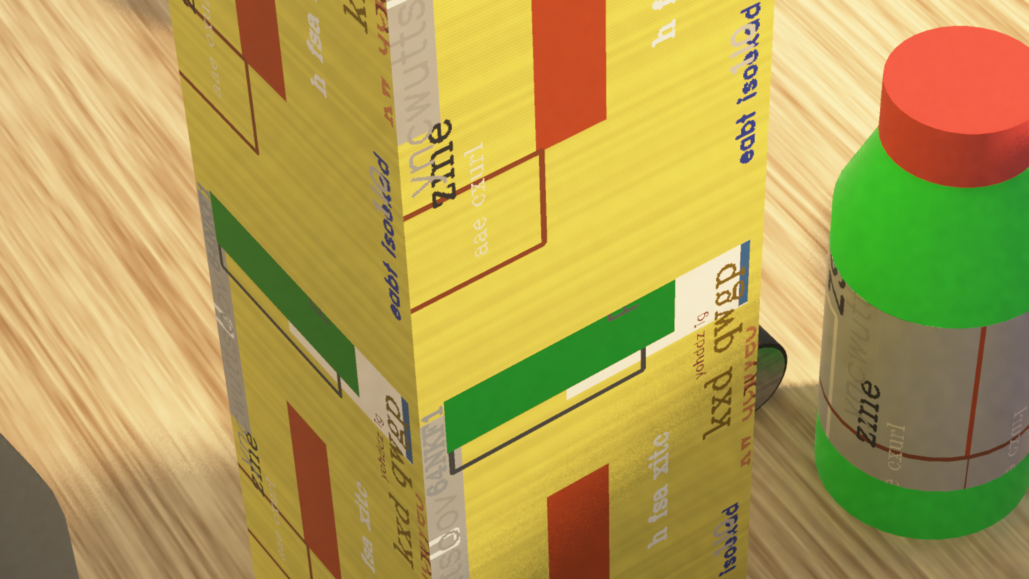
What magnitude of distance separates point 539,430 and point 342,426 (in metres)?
0.034

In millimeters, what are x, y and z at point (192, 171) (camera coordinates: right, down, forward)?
(-75, -27, 641)

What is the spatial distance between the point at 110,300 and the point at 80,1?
107 millimetres

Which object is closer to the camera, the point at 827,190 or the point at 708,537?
the point at 708,537

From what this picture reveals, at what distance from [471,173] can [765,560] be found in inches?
7.33

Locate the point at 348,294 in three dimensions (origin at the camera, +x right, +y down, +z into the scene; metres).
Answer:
(-0.025, 0.001, 0.421)

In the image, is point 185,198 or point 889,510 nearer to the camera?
point 889,510

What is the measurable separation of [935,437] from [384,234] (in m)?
0.174

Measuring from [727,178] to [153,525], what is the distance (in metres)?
0.185

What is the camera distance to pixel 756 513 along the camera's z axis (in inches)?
22.18

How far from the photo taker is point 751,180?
0.433 meters

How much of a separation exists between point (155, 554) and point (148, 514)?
1.1 cm

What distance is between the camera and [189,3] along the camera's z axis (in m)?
0.424

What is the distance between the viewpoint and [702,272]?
1.444 ft

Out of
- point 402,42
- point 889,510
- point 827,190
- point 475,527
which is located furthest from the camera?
point 827,190

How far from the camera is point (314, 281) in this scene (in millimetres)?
431

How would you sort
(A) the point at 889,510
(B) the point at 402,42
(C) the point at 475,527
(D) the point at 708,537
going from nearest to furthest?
1. (B) the point at 402,42
2. (C) the point at 475,527
3. (D) the point at 708,537
4. (A) the point at 889,510

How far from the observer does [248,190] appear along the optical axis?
439 mm

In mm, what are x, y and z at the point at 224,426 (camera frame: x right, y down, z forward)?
(-61, 29, 584)

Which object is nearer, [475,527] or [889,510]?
[475,527]

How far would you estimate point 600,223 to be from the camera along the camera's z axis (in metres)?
0.416

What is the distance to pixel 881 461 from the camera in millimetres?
545

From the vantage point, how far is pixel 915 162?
499 millimetres
